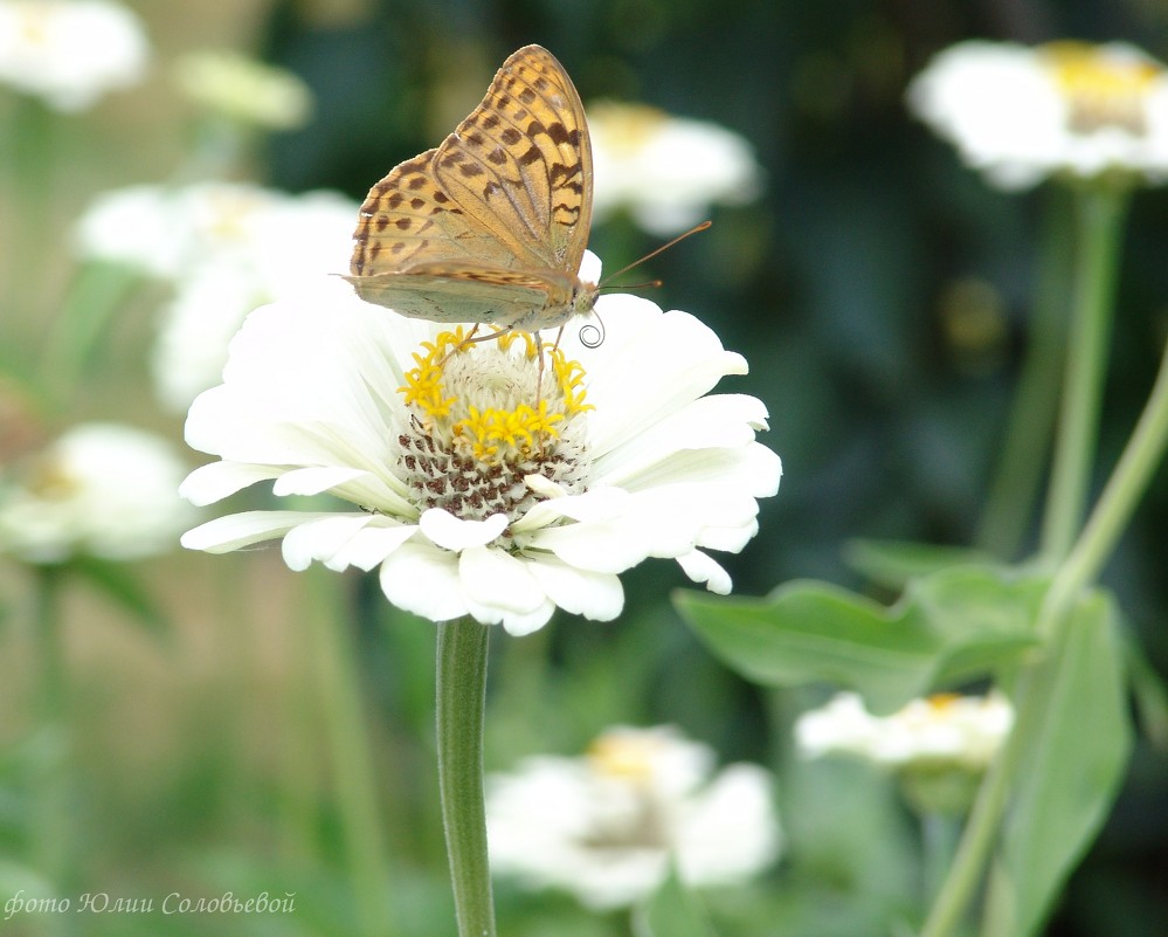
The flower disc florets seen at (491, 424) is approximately 2.8 centimeters in width.
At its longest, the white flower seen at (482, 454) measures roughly 8.2 centimeters.
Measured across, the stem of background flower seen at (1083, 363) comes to 0.7 centimeters.
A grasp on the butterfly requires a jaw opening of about 3.3 centimeters.
